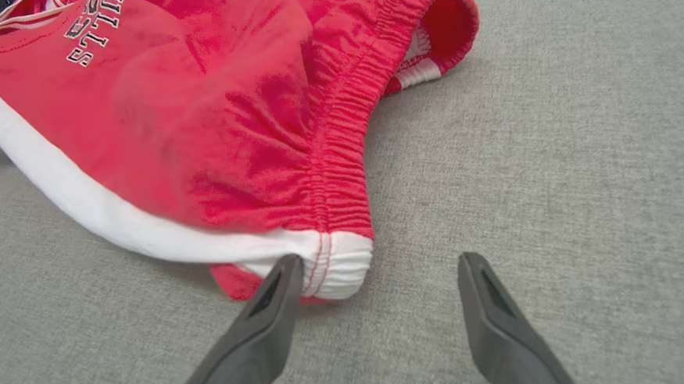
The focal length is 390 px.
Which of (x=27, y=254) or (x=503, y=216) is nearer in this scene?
(x=503, y=216)

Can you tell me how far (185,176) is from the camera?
0.129 m

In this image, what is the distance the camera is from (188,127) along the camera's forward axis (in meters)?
0.131

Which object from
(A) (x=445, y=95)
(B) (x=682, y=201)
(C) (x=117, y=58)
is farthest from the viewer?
(C) (x=117, y=58)

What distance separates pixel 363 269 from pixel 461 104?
0.306 feet

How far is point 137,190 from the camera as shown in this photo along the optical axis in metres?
0.154

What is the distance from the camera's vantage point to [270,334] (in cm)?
7.9

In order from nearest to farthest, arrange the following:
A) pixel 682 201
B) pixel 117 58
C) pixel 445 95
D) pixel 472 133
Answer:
pixel 682 201 → pixel 472 133 → pixel 445 95 → pixel 117 58

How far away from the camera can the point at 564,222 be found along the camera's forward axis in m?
0.117

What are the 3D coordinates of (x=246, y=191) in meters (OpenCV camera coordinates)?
(-0.030, 0.000, 0.127)

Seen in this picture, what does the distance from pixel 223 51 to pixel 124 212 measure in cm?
7.9

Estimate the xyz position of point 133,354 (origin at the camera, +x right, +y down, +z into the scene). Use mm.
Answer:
(-72, 56, 133)

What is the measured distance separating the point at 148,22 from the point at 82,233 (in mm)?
109

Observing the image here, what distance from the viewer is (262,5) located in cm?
17.5

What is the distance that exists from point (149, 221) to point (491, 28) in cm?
19.3

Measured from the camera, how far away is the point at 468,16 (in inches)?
6.87

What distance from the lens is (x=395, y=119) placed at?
0.174m

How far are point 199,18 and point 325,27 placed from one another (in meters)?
0.081

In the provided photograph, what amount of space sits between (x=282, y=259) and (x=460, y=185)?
0.235ft

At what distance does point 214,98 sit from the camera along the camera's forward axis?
5.15 inches

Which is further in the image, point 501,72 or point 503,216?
point 501,72

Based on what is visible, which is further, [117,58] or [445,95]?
[117,58]

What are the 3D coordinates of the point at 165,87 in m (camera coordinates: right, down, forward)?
(-0.068, -0.040, 0.159)
